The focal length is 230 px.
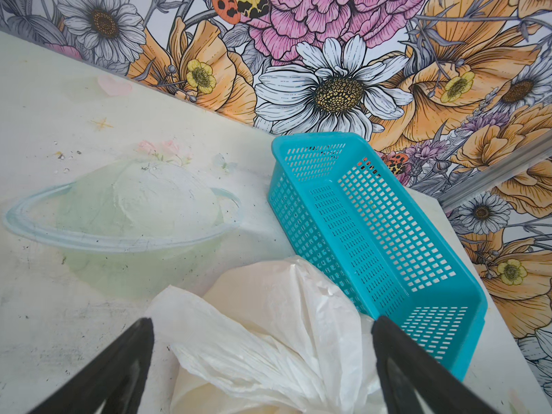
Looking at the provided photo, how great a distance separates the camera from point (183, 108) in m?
0.439

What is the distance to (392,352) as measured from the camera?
0.082m

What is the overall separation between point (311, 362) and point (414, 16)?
51.7 cm

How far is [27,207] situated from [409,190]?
2.729 ft

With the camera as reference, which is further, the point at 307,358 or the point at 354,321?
the point at 354,321

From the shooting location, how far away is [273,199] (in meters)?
0.395

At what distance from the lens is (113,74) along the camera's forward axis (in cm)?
43.1

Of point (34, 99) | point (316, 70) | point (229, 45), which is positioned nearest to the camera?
point (34, 99)

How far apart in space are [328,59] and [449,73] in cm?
25.6

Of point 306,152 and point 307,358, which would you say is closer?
point 307,358

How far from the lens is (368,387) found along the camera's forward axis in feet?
0.635

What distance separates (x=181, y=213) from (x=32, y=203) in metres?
0.161

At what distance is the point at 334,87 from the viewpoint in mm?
490

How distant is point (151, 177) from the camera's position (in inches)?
13.19

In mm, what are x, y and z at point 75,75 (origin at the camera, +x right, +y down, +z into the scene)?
(-331, -204, 360)

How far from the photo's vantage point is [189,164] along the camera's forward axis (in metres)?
0.382

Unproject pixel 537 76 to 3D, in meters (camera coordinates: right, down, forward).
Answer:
(0.544, -0.256, 0.507)

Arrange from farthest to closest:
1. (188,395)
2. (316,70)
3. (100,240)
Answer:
1. (316,70)
2. (100,240)
3. (188,395)

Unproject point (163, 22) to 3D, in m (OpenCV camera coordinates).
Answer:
(-0.192, -0.294, 0.376)

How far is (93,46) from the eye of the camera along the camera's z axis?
393 mm

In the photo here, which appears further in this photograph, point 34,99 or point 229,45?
point 229,45

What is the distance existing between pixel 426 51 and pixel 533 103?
1.079ft

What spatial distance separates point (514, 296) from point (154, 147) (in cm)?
92.1
